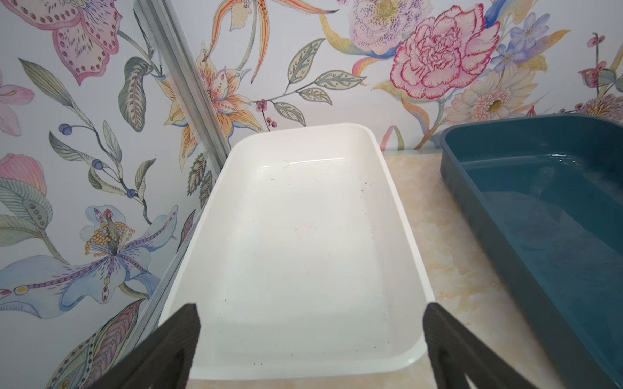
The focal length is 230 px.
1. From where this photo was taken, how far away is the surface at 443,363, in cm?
Approximately 8.6 cm.
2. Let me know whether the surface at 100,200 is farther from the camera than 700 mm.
No.
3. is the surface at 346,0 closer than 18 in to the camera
Yes.
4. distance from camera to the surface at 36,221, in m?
Approximately 0.243 m.
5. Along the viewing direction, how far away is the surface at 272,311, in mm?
Approximately 275 mm.
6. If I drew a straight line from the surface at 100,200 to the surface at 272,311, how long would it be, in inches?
Approximately 10.0 in.
